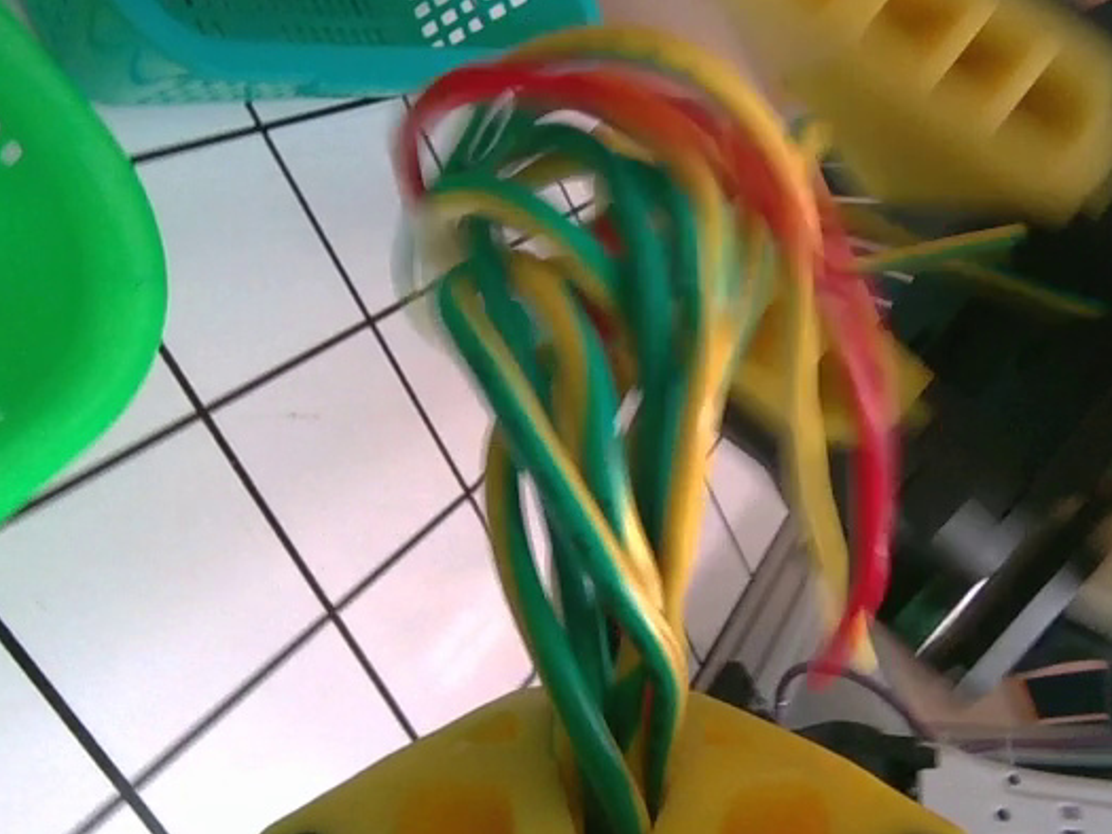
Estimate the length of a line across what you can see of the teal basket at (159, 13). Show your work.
Actual size ≈ 24.7 cm
Edge pixels: (30, 13), (596, 13)
Size in pixels = 596 - 30 = 566 px
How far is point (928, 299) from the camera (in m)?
0.17
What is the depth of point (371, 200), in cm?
42.6
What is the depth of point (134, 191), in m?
0.23
